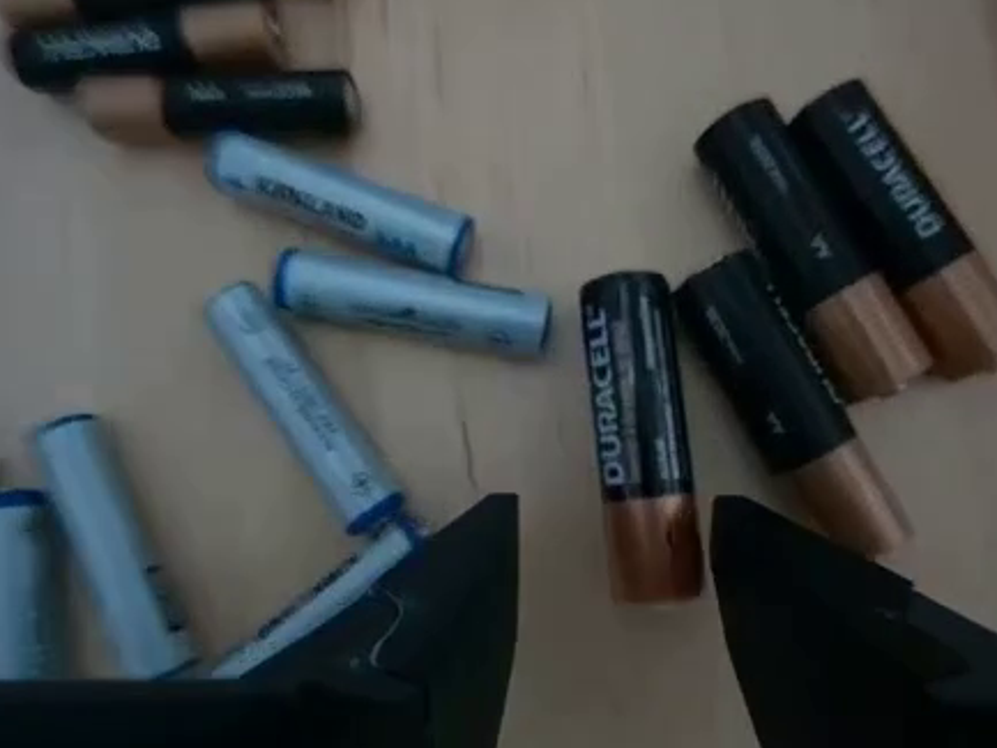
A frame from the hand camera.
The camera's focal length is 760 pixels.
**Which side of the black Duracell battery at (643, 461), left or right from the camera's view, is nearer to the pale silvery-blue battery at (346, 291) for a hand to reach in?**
left

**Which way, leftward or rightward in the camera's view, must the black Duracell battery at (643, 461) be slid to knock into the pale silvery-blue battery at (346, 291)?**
leftward

